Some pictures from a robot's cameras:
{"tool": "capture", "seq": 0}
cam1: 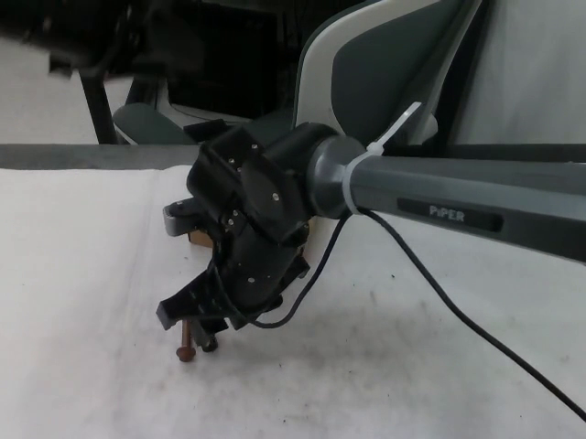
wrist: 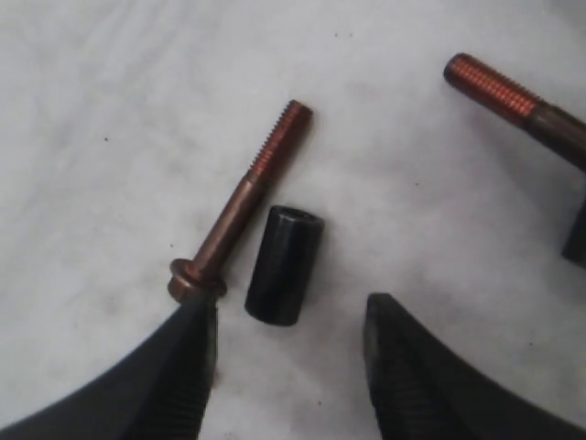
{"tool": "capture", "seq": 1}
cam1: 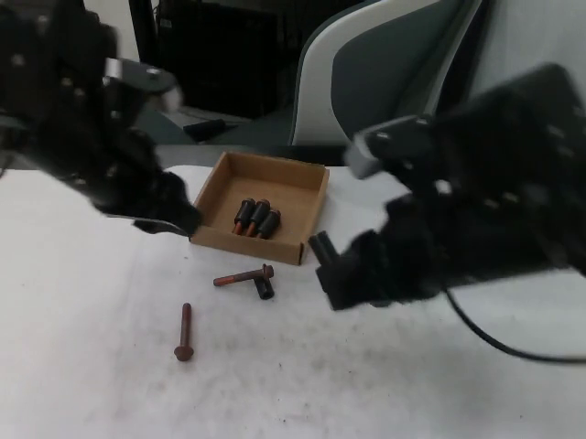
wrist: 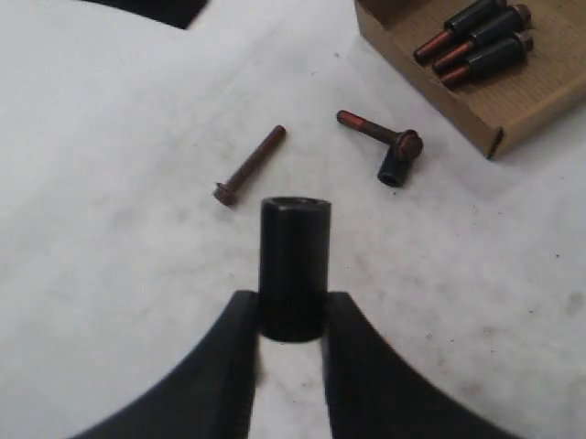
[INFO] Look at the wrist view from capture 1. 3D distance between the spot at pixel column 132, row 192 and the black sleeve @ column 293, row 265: 30.6 cm
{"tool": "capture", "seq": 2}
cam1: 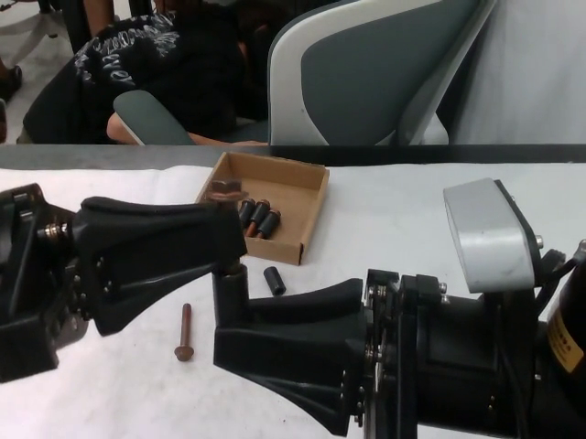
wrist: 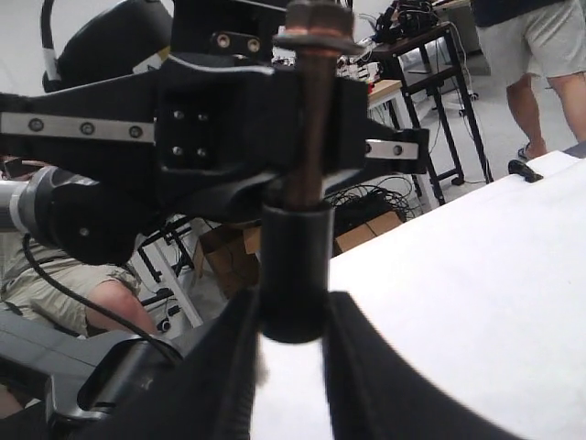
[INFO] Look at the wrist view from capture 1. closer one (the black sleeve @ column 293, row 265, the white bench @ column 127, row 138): The black sleeve
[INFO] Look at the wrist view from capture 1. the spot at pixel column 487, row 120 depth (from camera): 32.5 cm
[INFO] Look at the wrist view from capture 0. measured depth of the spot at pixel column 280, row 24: 14.5 cm
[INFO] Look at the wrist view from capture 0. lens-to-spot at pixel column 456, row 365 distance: 8.3 cm
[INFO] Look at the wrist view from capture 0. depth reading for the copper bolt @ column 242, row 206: 14.2 cm
